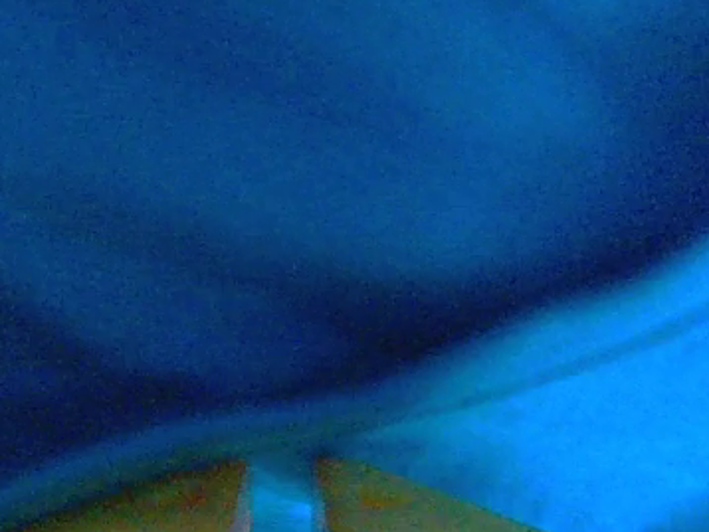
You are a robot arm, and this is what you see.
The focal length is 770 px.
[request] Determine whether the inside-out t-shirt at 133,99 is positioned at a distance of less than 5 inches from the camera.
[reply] yes
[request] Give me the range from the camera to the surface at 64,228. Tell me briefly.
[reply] It's about 3.4 inches away.
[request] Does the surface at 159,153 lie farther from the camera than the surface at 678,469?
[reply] no
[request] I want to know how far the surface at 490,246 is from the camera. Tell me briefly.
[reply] The depth is 3.7 inches.
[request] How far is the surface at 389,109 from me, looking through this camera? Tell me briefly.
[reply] Approximately 3.4 inches.
